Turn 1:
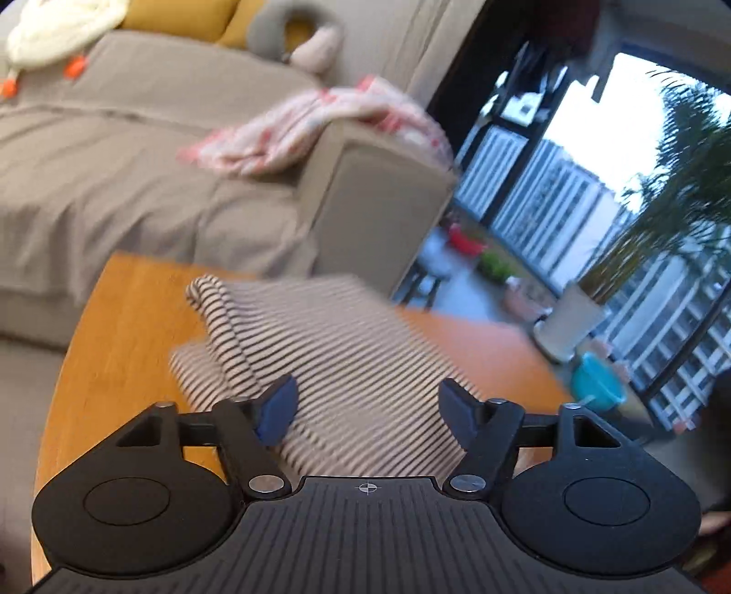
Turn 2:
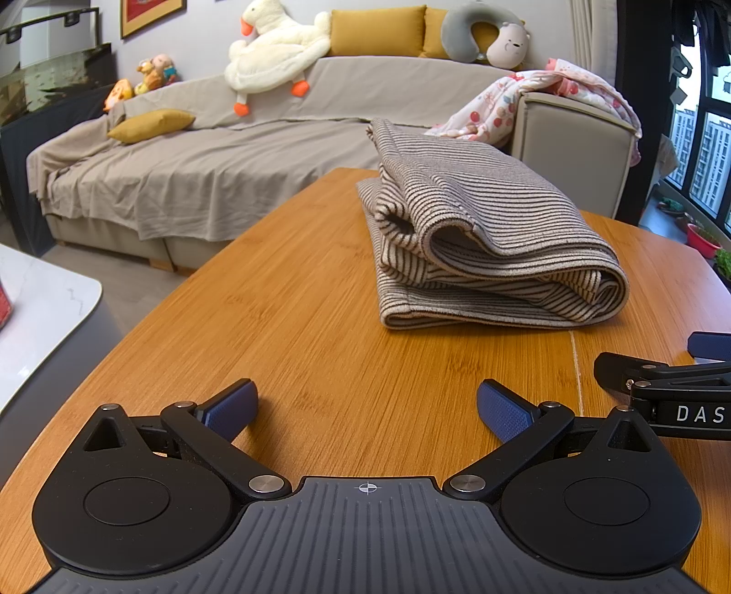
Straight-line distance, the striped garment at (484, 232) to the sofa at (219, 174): 0.8m.
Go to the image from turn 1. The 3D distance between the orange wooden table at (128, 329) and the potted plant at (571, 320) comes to 2.0m.
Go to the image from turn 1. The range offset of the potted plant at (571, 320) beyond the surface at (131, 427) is 1.6m.
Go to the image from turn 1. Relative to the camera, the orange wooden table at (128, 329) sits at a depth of 0.2m.
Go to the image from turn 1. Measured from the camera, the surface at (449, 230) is 2.8m away.
